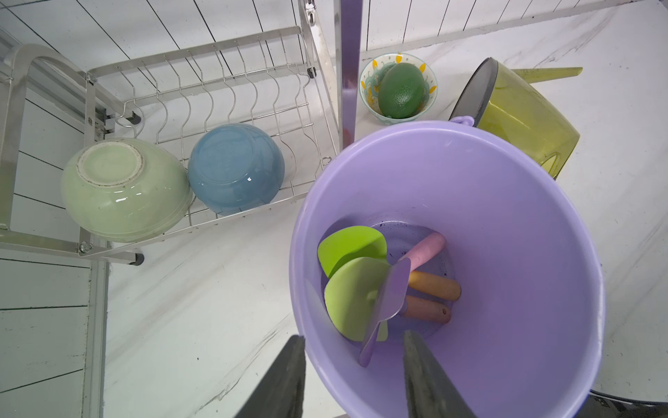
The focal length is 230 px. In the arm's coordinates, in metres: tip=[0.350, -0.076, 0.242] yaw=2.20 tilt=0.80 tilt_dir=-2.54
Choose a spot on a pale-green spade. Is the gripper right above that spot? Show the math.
Pale-green spade: pixel (352, 296)
Where the gripper would land: (340, 311)
Error right in the picture ≈ 0.010 m
Error up in the picture ≈ 0.017 m
Picture right, in the arm's axes = (cos(yaw), sin(yaw)) = (cos(2.20), sin(2.20)) = (-0.589, 0.808)
Picture up, in the arm's axes = (-sin(yaw), cos(yaw)) = (-0.808, -0.589)
Move = error right · picture right + error up · picture up = 0.010 · (-0.589, 0.808) + 0.017 · (-0.808, -0.589) = (-0.020, -0.002) m
Goal = tip + move = (0.350, -0.076) + (-0.020, -0.002) = (0.330, -0.078) m
Length of the move = √((-0.020)² + (-0.002)²) = 0.02010 m
Lined up (within 0.02 m)? 0.02010 ≥ 0.02, so no
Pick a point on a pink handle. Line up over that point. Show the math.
Pink handle: pixel (426, 247)
Where the gripper would land: (340, 311)
Error right in the picture ≈ 0.104 m
Error up in the picture ≈ 0.069 m
Picture right, in the arm's axes = (cos(yaw), sin(yaw)) = (cos(2.20), sin(2.20)) = (-0.589, 0.808)
Picture up, in the arm's axes = (-sin(yaw), cos(yaw)) = (-0.808, -0.589)
Move = error right · picture right + error up · picture up = 0.104 · (-0.589, 0.808) + 0.069 · (-0.808, -0.589) = (-0.117, 0.043) m
Goal = tip + move = (0.350, -0.076) + (-0.117, 0.043) = (0.233, -0.033) m
Length of the move = √((-0.117)² + 0.043²) = 0.125 m
Lined up before the move (within 0.02 m)? 0.125 ≥ 0.02, so no
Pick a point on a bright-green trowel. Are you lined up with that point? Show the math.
Bright-green trowel: pixel (350, 246)
Where the gripper would land: (340, 311)
Error right in the picture ≈ 0.009 m
Error up in the picture ≈ 0.059 m
Picture right, in the arm's axes = (cos(yaw), sin(yaw)) = (cos(2.20), sin(2.20)) = (-0.589, 0.808)
Picture up, in the arm's axes = (-sin(yaw), cos(yaw)) = (-0.808, -0.589)
Move = error right · picture right + error up · picture up = 0.009 · (-0.589, 0.808) + 0.059 · (-0.808, -0.589) = (-0.053, -0.027) m
Goal = tip + move = (0.350, -0.076) + (-0.053, -0.027) = (0.297, -0.103) m
Length of the move = √((-0.053)² + (-0.027)²) = 0.059 m
Lined up (within 0.02 m)? 0.059 ≥ 0.02, so no
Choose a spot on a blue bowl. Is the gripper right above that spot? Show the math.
Blue bowl: pixel (235, 170)
Where the gripper would land: (340, 311)
Error right in the picture ≈ -0.119 m
Error up in the picture ≈ 0.142 m
Picture right, in the arm's axes = (cos(yaw), sin(yaw)) = (cos(2.20), sin(2.20)) = (-0.589, 0.808)
Picture up, in the arm's axes = (-sin(yaw), cos(yaw)) = (-0.808, -0.589)
Move = error right · picture right + error up · picture up = -0.119 · (-0.589, 0.808) + 0.142 · (-0.808, -0.589) = (-0.045, -0.180) m
Goal = tip + move = (0.350, -0.076) + (-0.045, -0.180) = (0.305, -0.256) m
Length of the move = √((-0.045)² + (-0.180)²) = 0.186 m
Lined up (within 0.02 m)? 0.186 ≥ 0.02, so no
